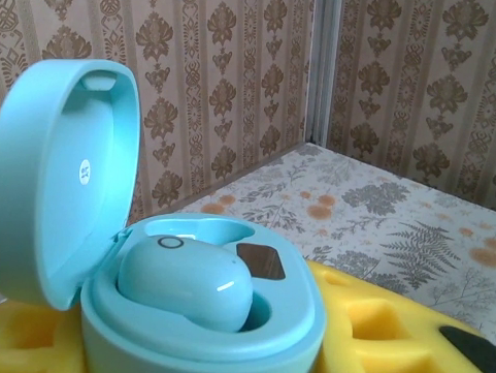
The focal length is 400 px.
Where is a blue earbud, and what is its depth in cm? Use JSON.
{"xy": [189, 277], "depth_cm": 5.6}
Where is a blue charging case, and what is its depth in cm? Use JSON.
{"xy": [61, 158], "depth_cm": 7.2}
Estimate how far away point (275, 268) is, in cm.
7.2
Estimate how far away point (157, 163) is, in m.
0.70
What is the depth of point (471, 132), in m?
0.71
